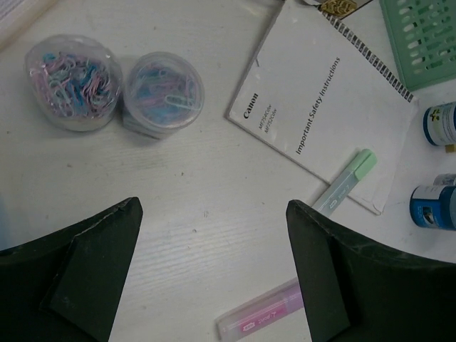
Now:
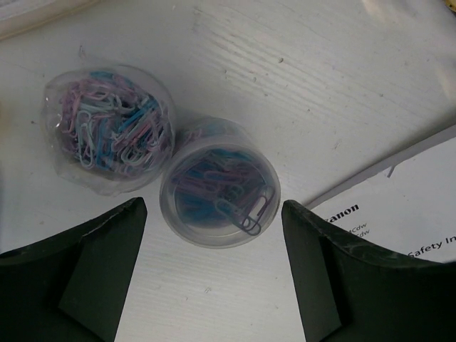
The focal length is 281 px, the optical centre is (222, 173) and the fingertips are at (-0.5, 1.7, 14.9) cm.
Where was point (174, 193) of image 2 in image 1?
[137, 108]
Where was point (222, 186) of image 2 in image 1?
[164, 95]
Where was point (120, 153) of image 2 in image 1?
[88, 99]
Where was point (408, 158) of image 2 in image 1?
[259, 50]
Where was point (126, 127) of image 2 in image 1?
[85, 82]
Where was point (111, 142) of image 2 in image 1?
[80, 93]
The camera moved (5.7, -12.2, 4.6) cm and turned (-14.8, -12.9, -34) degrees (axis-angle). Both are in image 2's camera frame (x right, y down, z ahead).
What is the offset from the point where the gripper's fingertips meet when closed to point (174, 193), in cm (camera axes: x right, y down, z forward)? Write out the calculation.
Same point in image 1: (137, 108)
Lens distortion: small
With the camera's turn undone = (137, 108) rotated by (14.8, 12.9, 34) degrees = (271, 9)
Disparity in y = 9 - 193 = -184 px
Pixels from centre = 9 - 173 = -164 px
Depth = (focal length × move down - pixels from centre × move ahead) / disparity = (281 × (-12.2) - (-164) × 4.6) / (-184) = (-3428.2 - (-754.4)) / (-184) = -2673.8 / (-184) = 14.5 cm
Right of the camera = (x - centre x) × depth / focal length = (174 - 222) × 14.5 / 281 = -2.5 cm
Down from the camera = (y - centre y) × depth / focal length = (193 - 173) × 14.5 / 281 = 1.0 cm
Offset = (right, down, depth) - fingertips = (-2.5, 1.0, 14.5) - (-0.5, 1.7, 14.9) = (-2.0, -0.7, -0.4) cm
Between the fingers? yes
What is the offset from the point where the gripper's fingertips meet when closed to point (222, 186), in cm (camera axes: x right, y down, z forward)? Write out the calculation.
Same point in image 1: (164, 95)
Lens distortion: small
With the camera's turn undone = (164, 95) rotated by (14.8, 12.9, 34) degrees = (304, 10)
Disparity in y = 10 - 186 = -176 px
Pixels from centre = 10 - 173 = -163 px
Depth = (focal length × move down - pixels from centre × move ahead) / disparity = (281 × (-12.2) - (-163) × 4.6) / (-176) = (-3428.2 - (-749.8)) / (-176) = -2678.4 / (-176) = 15.2 cm
Right of the camera = (x - centre x) × depth / focal length = (222 - 222) × 15.2 / 281 = 0.0 cm
Down from the camera = (y - centre y) × depth / focal length = (186 - 173) × 15.2 / 281 = 0.7 cm
Offset = (right, down, depth) - fingertips = (0.0, 0.7, 15.2) - (-0.5, 1.7, 14.9) = (0.5, -1.0, 0.3) cm
Between the fingers? maybe
